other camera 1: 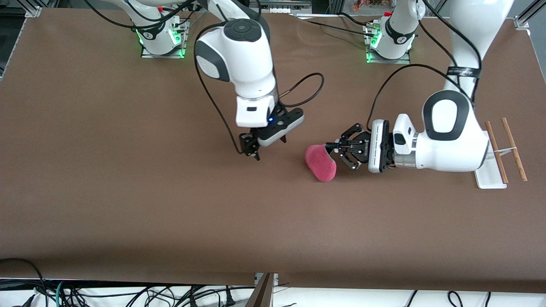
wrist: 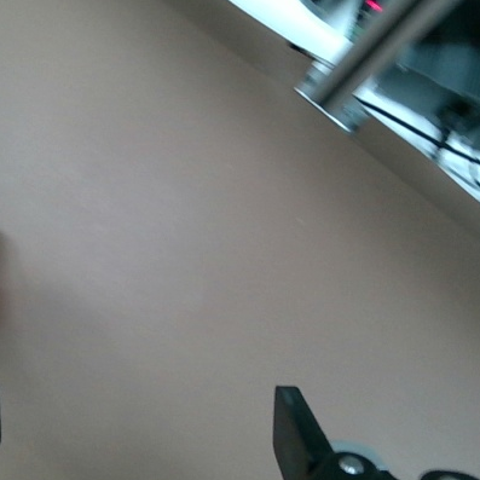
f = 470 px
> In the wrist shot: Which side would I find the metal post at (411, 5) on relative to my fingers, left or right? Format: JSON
{"estimate": "right"}
